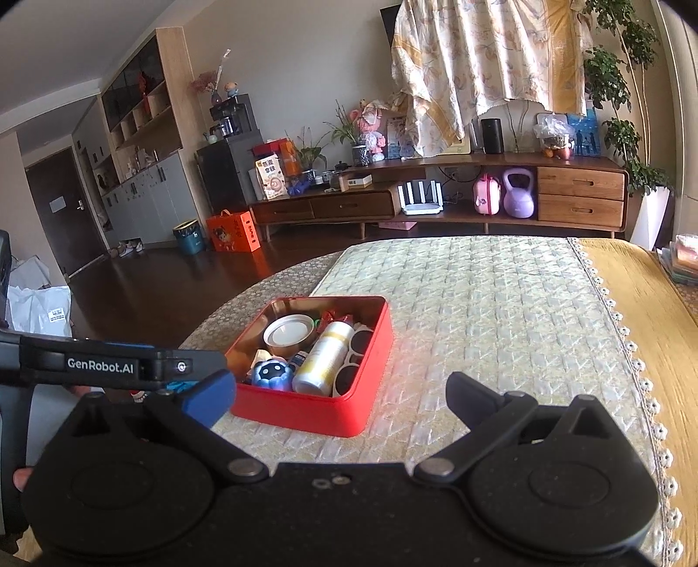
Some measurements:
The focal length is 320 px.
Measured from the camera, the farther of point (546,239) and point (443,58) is point (443,58).
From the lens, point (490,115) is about 1.52 meters away.
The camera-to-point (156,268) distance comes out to 2.81 meters.
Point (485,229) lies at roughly 1.76 meters from the camera.
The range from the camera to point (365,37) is 1.56 meters.
